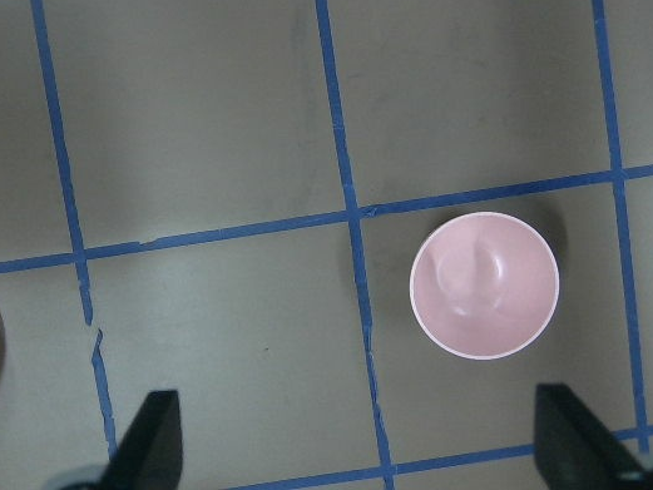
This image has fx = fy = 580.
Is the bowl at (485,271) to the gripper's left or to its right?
right

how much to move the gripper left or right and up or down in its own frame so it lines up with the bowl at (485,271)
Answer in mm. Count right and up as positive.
139, -50

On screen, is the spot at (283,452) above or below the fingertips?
below

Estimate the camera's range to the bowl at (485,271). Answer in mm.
514

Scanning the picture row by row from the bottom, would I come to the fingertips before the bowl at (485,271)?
yes

